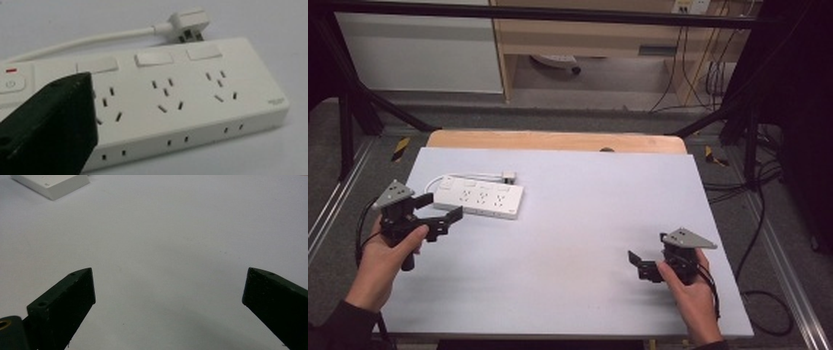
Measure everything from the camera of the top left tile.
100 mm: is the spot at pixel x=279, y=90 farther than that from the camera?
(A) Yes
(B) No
(A)
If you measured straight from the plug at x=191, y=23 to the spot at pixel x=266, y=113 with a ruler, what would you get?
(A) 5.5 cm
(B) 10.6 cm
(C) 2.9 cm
(B)
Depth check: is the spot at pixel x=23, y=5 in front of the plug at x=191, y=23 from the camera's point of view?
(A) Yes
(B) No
(B)
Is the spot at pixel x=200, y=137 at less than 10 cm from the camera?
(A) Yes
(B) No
(B)
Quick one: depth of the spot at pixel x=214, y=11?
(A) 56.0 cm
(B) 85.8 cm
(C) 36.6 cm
(C)
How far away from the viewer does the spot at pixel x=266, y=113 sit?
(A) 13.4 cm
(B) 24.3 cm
(B)
